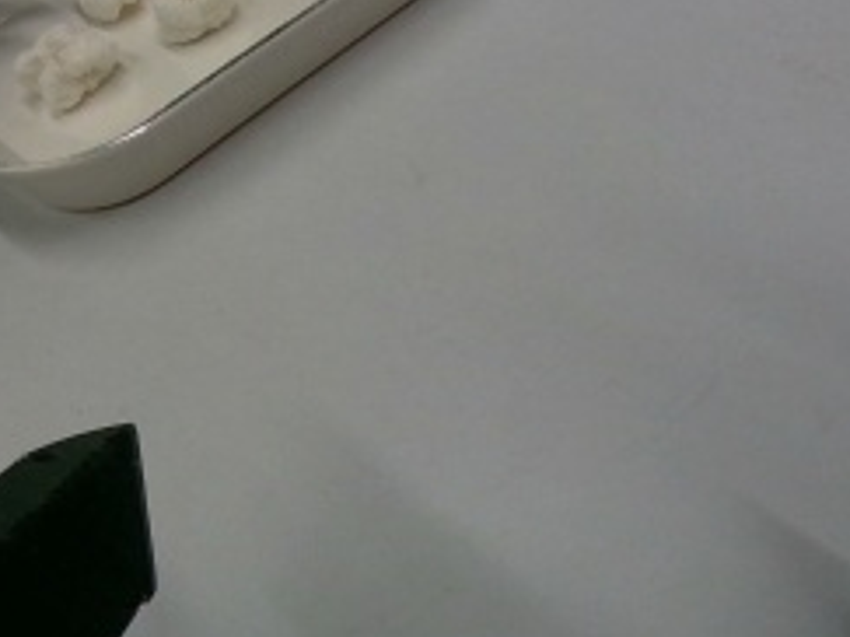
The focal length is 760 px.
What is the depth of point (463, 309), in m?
0.14
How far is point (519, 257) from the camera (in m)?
0.15
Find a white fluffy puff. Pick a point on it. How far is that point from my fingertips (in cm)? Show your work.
Where the fingertips would meet: at (502, 439), depth ≈ 11.2 cm
White fluffy puff: at (71, 61), depth ≈ 19.1 cm
Forward = object depth − fingertip depth = 19.1 − 11.2 = 7.9 cm
Right of the fingertips ≈ -10.3 cm
Down from the fingertips ≈ -9.1 cm
Distance = √(forward² + right² + down²) = √(7.9² + (-10.3)² + (-9.1)²) = 15.9 cm
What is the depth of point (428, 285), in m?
0.15
